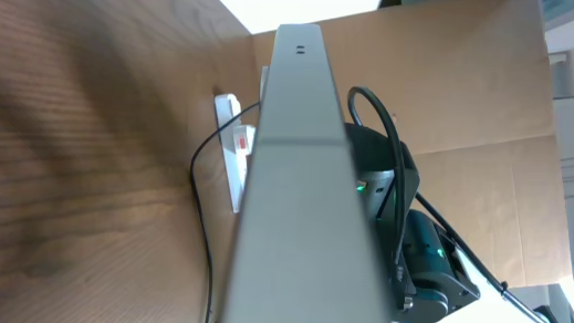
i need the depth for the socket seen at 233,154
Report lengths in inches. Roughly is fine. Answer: Maybe 24 inches.
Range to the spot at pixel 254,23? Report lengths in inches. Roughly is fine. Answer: Its depth is about 37 inches.
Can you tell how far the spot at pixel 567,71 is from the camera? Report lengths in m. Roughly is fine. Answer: The camera is 2.74 metres from the spot at pixel 567,71.
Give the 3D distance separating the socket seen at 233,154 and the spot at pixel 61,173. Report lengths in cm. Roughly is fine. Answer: That's roughly 37 centimetres.
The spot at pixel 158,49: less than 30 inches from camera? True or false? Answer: true
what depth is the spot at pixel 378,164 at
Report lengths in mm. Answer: Around 240 millimetres.
